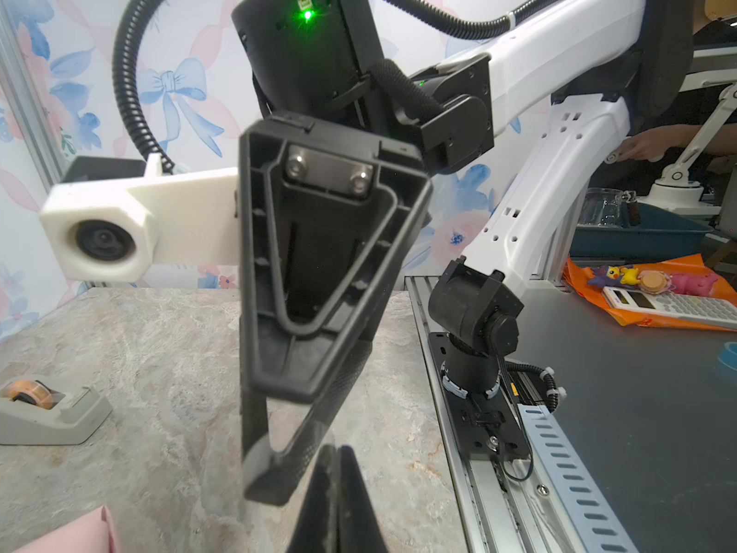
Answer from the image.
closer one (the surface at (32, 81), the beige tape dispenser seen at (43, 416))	The beige tape dispenser seen at (43, 416)
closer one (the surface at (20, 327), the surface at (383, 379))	The surface at (383, 379)
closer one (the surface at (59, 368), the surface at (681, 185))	The surface at (59, 368)
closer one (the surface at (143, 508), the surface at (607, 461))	The surface at (143, 508)
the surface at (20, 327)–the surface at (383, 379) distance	698 mm
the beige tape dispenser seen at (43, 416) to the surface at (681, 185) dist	1518 mm
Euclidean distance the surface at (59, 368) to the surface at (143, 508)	307 mm
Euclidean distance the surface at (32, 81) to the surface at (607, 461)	1037 mm
